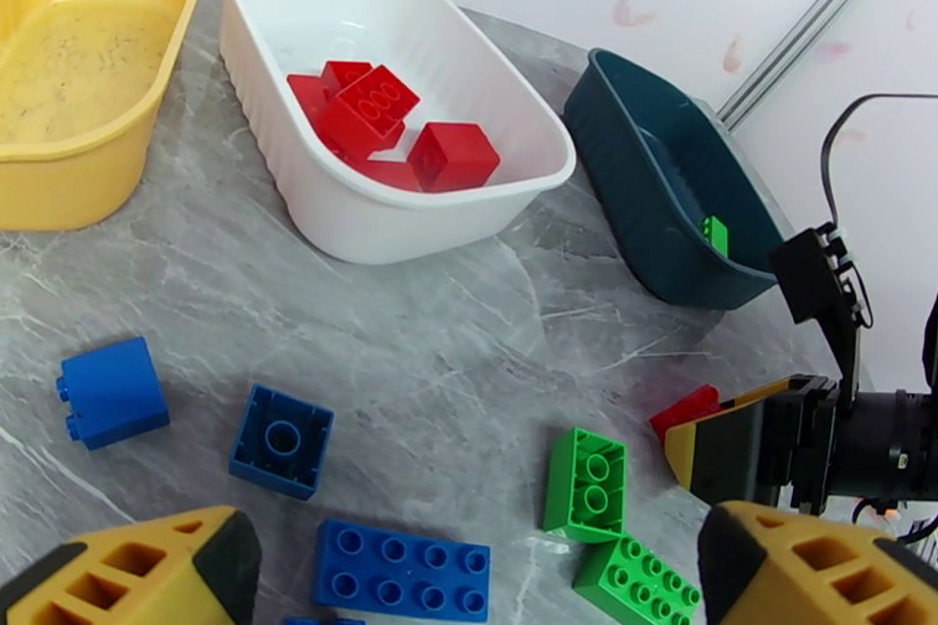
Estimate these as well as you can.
Between the white tray near (302, 9) and the blue lego near (108, 383), the object the gripper's fingertips would have to travel a shorter distance to reach is the blue lego.
The yellow tray near (98, 1) and the green brick near (587, 473) differ in distance from the gripper's fingertips, and the farther object is the yellow tray.
